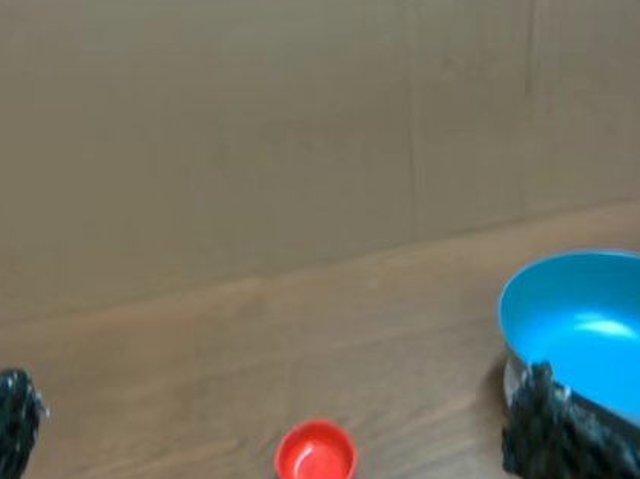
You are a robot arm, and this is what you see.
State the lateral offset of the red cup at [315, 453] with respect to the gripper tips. 0.029 m to the right, more or less.
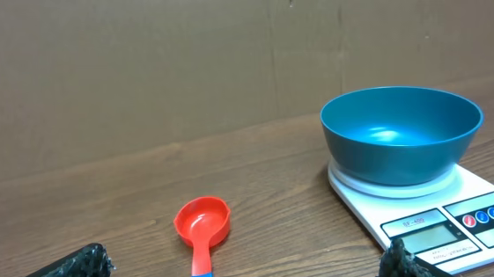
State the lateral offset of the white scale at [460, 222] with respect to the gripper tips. 0.211 m to the right, more or less.
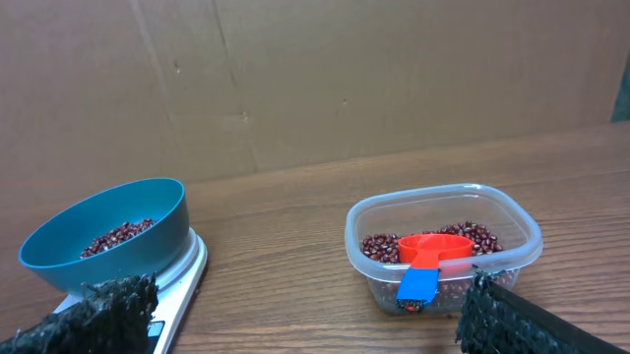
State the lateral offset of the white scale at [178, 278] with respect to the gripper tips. 0.151 m to the left, more or less.
